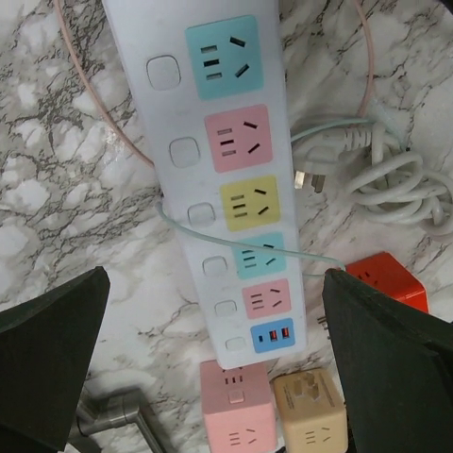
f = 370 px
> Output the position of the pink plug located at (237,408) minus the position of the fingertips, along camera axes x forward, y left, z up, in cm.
(14.8, -1.0, -12.4)
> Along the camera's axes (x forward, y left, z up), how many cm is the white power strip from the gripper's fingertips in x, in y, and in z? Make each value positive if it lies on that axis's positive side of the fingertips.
(3.1, 0.8, 10.2)
